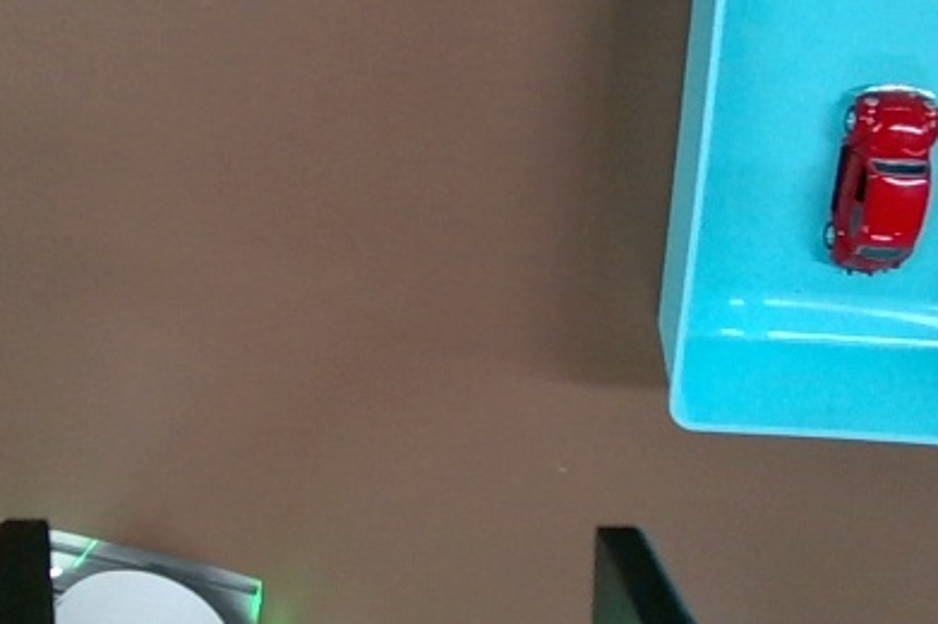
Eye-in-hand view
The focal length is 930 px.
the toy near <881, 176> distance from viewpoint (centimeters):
50
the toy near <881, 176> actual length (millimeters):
104
